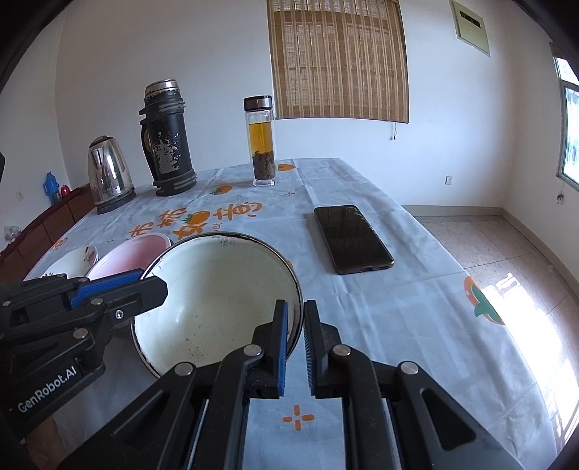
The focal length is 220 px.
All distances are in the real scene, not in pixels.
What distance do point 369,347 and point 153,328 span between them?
0.166m

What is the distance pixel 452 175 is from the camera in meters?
1.798

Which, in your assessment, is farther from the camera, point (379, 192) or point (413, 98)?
point (413, 98)

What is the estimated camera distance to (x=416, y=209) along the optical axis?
78.80 inches

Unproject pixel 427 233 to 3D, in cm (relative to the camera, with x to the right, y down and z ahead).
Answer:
(21.1, -2.4, 30.1)

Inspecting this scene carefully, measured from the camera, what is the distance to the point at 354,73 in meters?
1.348

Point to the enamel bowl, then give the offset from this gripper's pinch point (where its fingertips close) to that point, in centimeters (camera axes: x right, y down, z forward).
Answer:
(217, 300), offset (-5.4, 0.0, 2.1)

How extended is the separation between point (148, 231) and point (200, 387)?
1.326ft

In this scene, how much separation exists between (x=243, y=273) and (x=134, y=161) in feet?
7.317

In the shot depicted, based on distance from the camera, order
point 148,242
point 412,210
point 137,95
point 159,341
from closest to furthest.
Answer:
point 159,341
point 148,242
point 137,95
point 412,210

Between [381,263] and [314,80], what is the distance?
5.873 ft

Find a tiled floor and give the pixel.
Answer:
(507, 246)

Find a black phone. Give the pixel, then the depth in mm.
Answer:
(353, 239), 290 mm

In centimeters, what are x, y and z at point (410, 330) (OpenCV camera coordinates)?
(10.9, 7.5, 17.4)

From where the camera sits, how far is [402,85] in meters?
1.359

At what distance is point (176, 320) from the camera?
0.135 meters

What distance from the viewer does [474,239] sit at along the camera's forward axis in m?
1.643

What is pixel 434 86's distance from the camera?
131.7cm

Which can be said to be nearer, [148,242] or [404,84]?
[148,242]

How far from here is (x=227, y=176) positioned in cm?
61.9
